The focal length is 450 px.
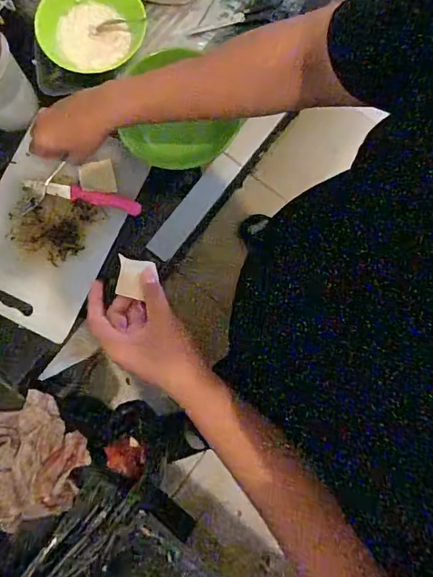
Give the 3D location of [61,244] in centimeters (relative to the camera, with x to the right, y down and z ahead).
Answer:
(-21.7, -6.2, 61.4)

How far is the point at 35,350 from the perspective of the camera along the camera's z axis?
2.024 feet

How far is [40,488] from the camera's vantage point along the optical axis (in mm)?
589

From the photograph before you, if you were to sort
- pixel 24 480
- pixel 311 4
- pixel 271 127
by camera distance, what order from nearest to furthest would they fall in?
1. pixel 271 127
2. pixel 24 480
3. pixel 311 4

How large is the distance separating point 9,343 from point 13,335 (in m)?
0.012

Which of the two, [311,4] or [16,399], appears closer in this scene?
[16,399]

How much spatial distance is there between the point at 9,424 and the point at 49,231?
0.257m

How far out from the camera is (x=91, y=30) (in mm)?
601

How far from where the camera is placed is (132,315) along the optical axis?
51.0 centimetres

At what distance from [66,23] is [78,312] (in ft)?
1.394

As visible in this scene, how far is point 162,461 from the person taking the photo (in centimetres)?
63.5

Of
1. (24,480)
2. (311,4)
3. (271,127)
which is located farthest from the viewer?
(311,4)

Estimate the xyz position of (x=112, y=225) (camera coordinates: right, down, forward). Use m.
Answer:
(-0.144, -0.089, 0.611)

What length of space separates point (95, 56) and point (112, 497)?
593 millimetres

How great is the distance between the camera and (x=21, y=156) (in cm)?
61.8

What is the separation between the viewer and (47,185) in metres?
0.611

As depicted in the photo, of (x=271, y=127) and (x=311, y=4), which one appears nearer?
(x=271, y=127)

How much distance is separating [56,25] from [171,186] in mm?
308

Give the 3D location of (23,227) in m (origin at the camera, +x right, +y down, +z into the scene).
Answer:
(-0.272, -0.087, 0.609)

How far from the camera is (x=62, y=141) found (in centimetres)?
53.0

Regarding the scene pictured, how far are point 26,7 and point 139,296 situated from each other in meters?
0.508

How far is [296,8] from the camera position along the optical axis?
2.194 ft
